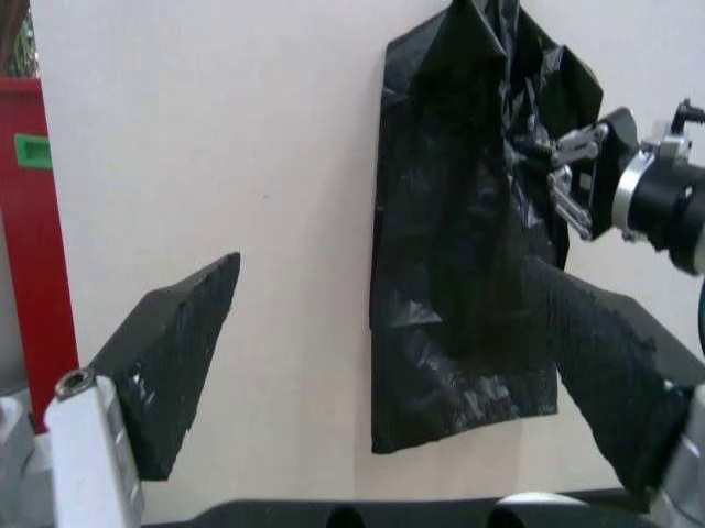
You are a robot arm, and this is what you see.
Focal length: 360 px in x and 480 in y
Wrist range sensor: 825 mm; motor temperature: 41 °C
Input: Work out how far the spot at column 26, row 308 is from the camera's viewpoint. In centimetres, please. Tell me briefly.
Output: It's roughly 61.2 cm from the lens.
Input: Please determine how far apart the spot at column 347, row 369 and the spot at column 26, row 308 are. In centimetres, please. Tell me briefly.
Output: Roughly 56.2 cm.
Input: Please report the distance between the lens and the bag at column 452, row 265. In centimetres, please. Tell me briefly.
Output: I'd estimate 48.7 cm.
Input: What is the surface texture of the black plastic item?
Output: It is wrinkled and creased, with some shiny patches.
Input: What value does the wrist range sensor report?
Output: The wrist range sensor reports 825 mm.
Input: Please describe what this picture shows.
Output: The picture shows a black plastic bag hanging against a pale surface, held by a second robotic gripper at the right, with the dark fingers of the camera's own gripper in the foreground.
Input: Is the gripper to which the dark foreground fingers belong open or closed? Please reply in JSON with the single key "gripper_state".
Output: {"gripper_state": "open"}
